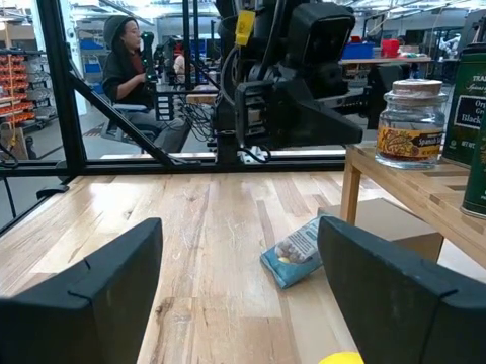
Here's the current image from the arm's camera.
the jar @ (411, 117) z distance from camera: 23.1cm
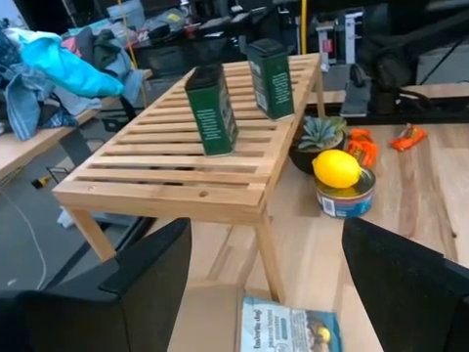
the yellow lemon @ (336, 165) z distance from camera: 44.1cm
